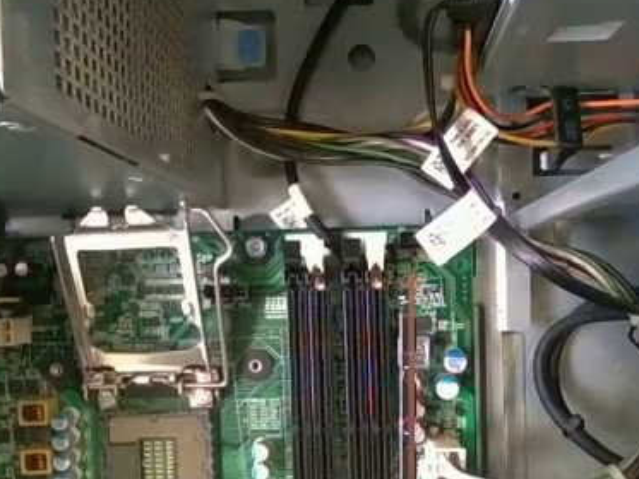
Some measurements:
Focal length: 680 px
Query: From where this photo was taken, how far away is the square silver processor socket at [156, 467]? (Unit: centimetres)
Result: 24.8 centimetres, roughly.
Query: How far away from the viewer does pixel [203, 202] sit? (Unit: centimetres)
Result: That's 23.7 centimetres.
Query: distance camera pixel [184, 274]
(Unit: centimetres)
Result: The camera is 23.2 centimetres from pixel [184, 274].
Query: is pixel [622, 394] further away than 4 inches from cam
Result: Yes.
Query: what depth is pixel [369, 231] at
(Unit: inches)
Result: Looks like 9.6 inches.
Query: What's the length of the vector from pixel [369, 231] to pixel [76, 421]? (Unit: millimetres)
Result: About 130 millimetres apart.
